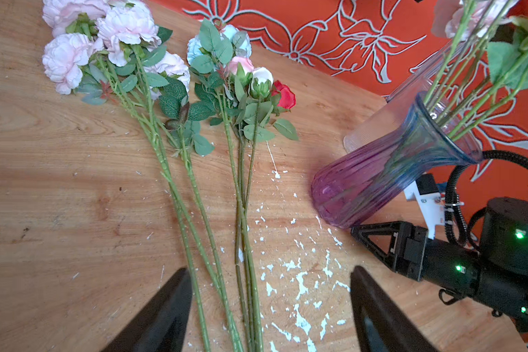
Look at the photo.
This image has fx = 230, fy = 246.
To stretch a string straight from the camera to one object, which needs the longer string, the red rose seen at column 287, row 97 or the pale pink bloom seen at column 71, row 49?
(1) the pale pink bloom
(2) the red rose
2
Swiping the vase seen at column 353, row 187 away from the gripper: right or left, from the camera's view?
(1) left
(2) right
2
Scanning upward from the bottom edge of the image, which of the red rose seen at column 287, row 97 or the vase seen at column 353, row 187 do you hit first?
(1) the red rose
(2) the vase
2
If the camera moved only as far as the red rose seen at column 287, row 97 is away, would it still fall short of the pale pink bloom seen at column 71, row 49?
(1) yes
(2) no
2
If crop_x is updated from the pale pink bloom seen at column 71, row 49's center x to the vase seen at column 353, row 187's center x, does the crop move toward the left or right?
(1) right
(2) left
1
